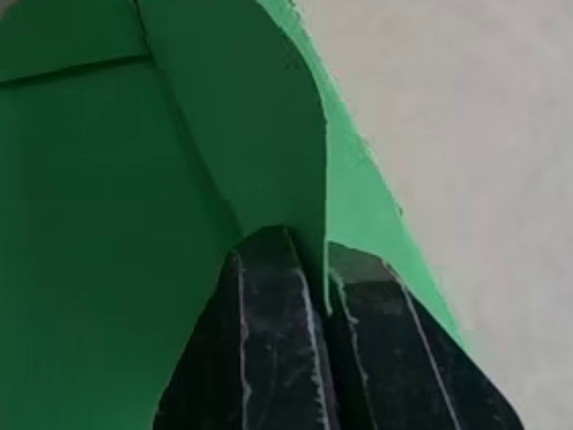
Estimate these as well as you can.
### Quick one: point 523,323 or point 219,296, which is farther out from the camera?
point 523,323

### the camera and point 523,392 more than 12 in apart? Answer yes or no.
no

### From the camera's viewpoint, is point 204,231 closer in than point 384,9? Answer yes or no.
yes

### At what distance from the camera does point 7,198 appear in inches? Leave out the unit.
5.1

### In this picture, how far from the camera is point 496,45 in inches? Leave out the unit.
6.6

